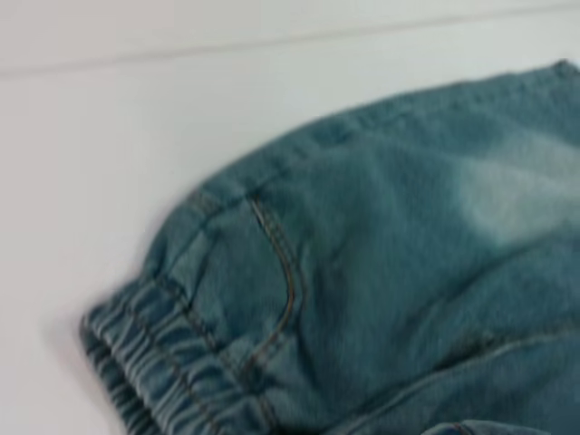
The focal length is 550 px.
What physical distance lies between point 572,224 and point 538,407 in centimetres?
14.9

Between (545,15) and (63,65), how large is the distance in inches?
19.41

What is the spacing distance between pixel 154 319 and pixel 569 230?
0.285 metres

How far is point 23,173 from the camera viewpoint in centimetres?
30.2

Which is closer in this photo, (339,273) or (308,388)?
(308,388)

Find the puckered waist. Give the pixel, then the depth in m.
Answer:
[145,363], 0.245 m

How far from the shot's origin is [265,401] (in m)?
0.246

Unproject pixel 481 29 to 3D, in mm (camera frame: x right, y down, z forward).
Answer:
(190, -183, 534)

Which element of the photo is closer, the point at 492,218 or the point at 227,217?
the point at 227,217

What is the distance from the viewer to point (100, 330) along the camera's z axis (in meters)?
0.247

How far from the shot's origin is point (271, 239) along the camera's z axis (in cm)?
30.0

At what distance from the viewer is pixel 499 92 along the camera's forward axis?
47.2 centimetres

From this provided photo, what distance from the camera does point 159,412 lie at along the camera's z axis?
23.8 cm

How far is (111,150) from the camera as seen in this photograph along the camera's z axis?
327 mm

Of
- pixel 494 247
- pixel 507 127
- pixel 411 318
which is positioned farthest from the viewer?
pixel 507 127

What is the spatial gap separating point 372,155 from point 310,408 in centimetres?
17.2

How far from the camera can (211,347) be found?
26.1 cm

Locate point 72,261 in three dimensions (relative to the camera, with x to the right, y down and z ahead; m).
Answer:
(-0.107, 0.021, 0.282)
